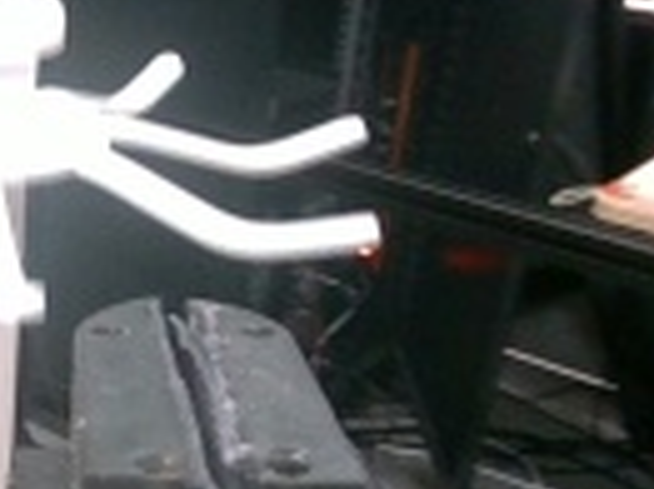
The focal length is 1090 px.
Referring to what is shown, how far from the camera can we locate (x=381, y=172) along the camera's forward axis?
1.165 metres

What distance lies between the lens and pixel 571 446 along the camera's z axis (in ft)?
7.101

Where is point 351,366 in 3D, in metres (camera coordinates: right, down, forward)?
(0.041, 0.237, 2.149)

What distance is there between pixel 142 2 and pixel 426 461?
3.388 feet

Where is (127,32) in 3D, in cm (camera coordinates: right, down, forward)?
(-27.1, -28.8, 147.1)

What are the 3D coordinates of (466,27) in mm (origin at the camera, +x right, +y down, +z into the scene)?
(210, -344, 1855)

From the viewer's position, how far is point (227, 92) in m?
1.435

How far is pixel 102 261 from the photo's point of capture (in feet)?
5.363

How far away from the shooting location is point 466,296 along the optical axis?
1.893 metres

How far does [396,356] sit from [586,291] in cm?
37.2

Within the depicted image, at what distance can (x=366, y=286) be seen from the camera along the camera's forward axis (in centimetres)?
214.7

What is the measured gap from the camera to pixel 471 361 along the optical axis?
1.847 metres

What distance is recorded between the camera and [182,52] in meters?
1.443

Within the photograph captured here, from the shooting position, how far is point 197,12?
1.422 meters
